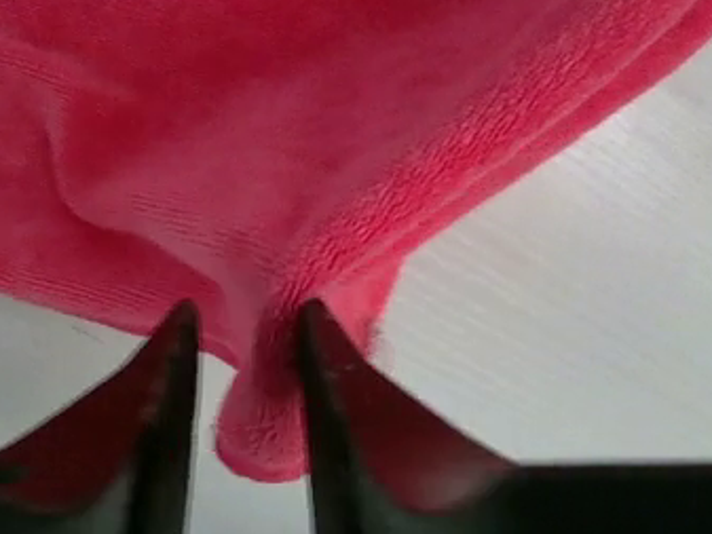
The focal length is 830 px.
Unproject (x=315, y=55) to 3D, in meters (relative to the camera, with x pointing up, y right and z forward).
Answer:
(0.058, -0.011, 0.224)

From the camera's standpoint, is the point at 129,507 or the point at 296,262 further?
the point at 296,262

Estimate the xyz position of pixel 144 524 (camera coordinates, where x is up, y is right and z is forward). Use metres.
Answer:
(-0.029, -0.024, 0.093)

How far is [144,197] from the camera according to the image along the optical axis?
197 mm

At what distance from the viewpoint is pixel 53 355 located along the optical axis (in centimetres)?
26.1

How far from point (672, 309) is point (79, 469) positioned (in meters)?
0.241

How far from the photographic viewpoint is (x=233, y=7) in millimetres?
220

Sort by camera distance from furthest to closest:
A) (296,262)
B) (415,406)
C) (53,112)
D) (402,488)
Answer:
(53,112), (296,262), (415,406), (402,488)

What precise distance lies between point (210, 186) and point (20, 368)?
4.68 inches

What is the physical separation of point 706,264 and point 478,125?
0.160m

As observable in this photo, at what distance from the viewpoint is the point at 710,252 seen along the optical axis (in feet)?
0.898

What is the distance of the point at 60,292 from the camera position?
23.5 cm

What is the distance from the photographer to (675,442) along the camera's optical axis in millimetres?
303

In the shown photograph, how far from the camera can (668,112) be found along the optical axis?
0.252 m

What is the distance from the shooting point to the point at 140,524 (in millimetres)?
89

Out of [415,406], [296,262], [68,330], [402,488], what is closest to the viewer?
[402,488]

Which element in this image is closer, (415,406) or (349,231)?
(415,406)

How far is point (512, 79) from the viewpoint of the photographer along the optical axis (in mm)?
146

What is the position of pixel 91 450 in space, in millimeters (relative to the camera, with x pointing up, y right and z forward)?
(-19, -27, 83)

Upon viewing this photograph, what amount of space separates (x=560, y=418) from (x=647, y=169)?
0.090 metres

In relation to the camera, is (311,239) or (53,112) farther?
(53,112)

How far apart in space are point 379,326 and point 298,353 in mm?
133

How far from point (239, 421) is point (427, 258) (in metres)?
0.125
